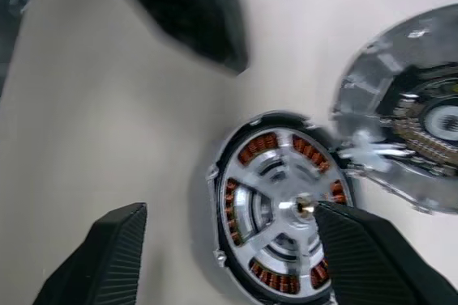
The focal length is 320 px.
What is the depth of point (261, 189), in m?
0.153
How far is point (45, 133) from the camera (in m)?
0.132
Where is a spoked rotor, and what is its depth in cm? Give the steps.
Pixel: (280, 227)
Edge pixels: (255, 302), (297, 115)
Size in pixels = √((297 - 255)² + (302 - 115)²) = 192 px
Real size ≈ 9.6 cm
Distance = focal length · real size / size in pixels = 320 · 9.6 / 192 = 16.0 cm
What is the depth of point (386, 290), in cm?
6.6
